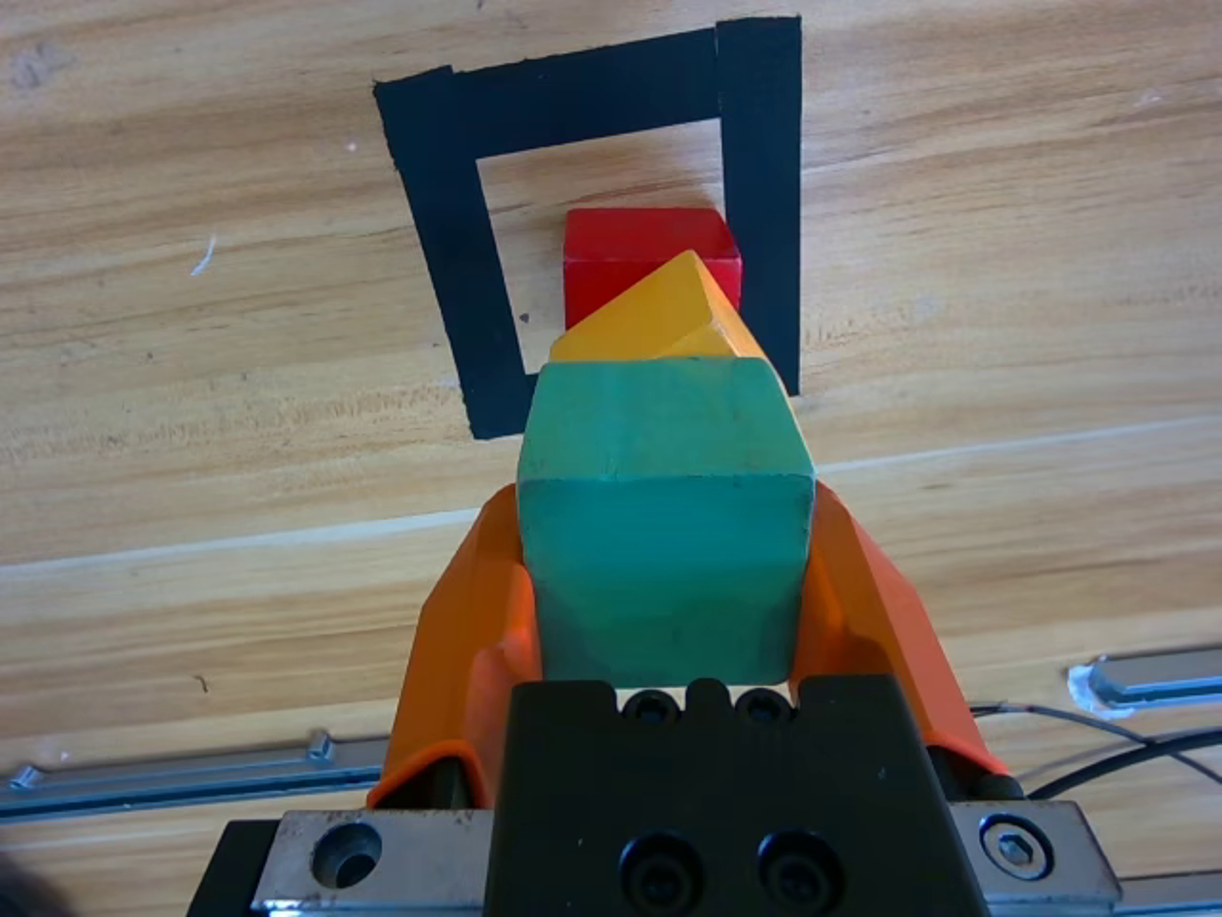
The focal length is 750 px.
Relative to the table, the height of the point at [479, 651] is 13.4 cm.
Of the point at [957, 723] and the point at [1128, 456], the point at [957, 723] is higher.
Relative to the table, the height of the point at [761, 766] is 15.9 cm.
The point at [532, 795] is 16.1 cm above the table.
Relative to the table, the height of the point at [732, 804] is 16.3 cm.
